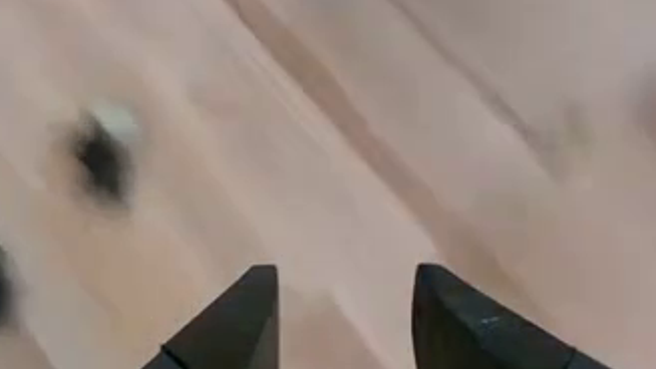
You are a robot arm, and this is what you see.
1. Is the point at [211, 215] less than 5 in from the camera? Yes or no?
No
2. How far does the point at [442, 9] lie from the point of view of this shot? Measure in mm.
214 mm
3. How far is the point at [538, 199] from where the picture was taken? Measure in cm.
20.4 cm
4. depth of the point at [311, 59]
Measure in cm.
23.3 cm
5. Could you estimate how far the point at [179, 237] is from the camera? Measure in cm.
26.1 cm
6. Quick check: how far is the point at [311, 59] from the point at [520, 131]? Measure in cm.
7.7 cm
